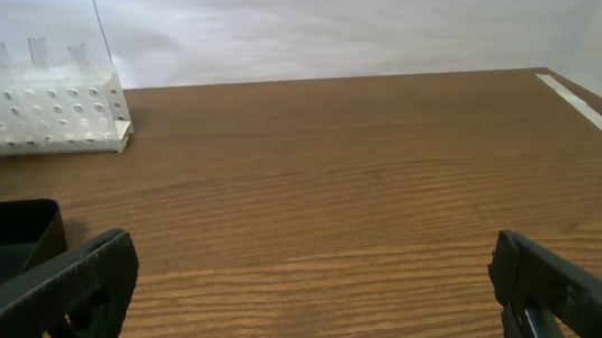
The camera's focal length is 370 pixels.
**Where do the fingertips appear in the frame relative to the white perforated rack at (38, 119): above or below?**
below

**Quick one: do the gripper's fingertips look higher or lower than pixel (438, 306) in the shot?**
higher

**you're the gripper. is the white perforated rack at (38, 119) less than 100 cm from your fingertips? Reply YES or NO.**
YES

